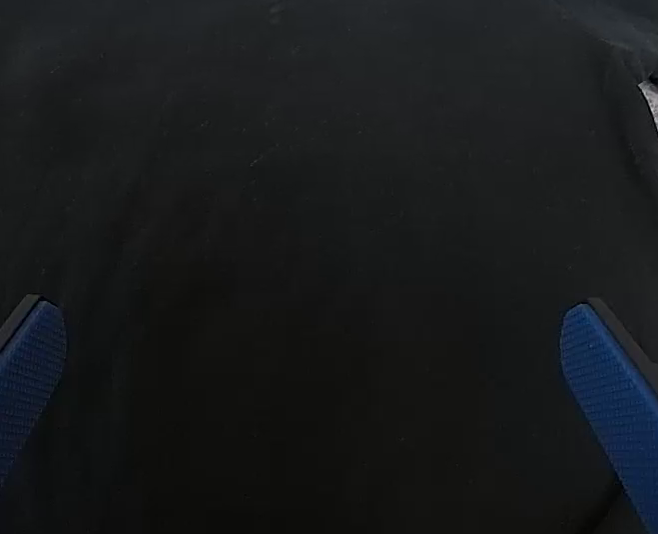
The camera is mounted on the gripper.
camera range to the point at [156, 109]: 0.238 metres.
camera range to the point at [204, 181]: 0.219 metres.
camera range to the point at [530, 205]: 0.210 metres.
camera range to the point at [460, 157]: 0.223 metres.
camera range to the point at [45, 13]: 0.275 metres.
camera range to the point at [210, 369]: 0.183 metres.
